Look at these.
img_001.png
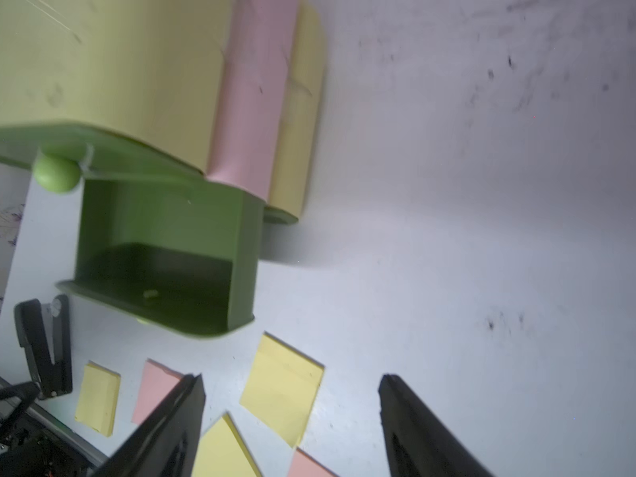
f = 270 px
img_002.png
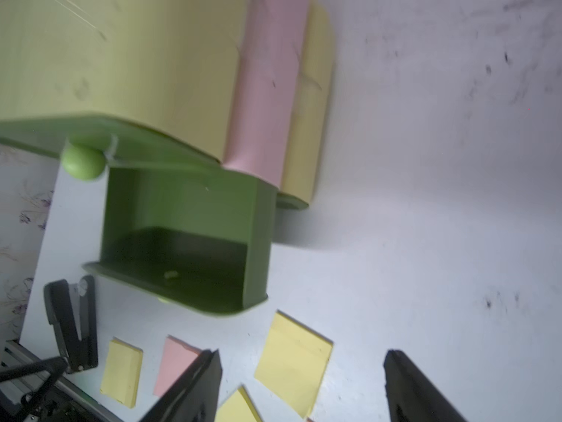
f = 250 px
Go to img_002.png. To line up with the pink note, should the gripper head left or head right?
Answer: left
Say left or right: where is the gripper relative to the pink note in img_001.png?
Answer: right
